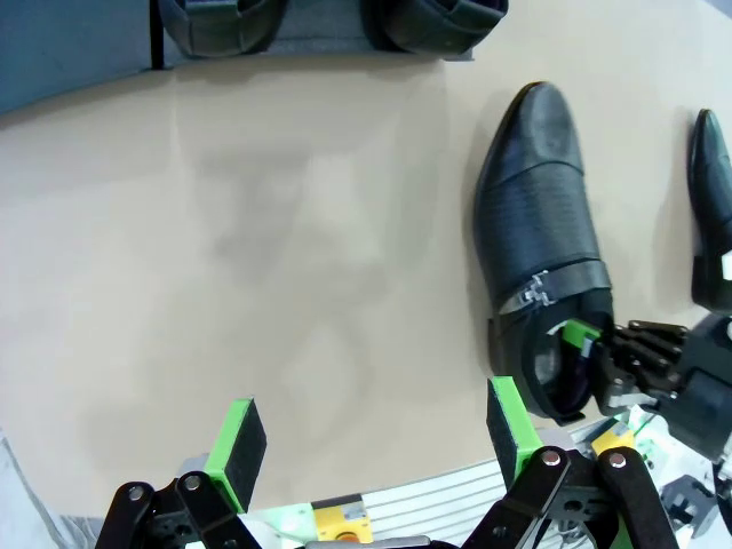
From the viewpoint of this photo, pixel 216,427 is 33.7 cm away.
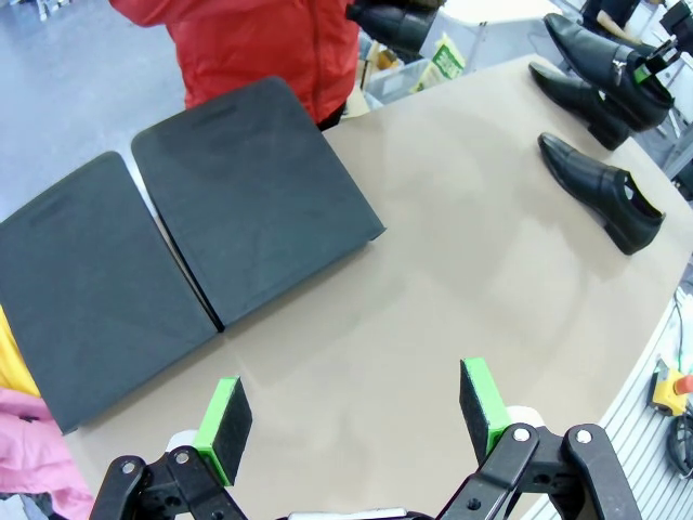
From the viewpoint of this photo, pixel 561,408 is 44.5 cm away.
